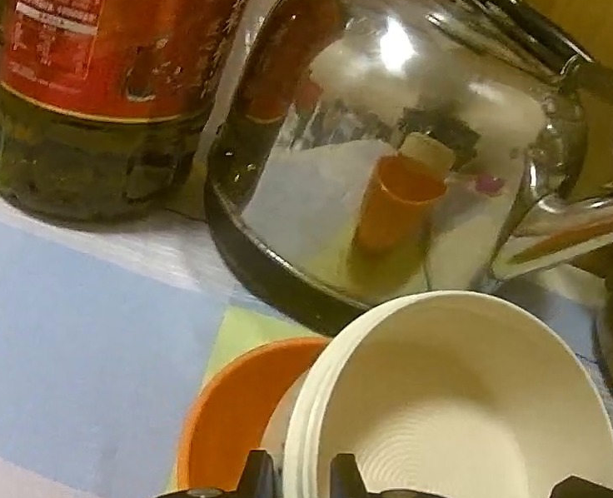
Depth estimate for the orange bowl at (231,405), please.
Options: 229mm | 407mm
229mm
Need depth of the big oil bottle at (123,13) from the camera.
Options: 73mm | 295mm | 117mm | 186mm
295mm
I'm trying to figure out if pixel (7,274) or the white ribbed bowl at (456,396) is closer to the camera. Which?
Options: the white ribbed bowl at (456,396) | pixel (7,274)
the white ribbed bowl at (456,396)
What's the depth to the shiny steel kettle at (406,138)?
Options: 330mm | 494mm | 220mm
330mm
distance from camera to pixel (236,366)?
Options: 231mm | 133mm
231mm
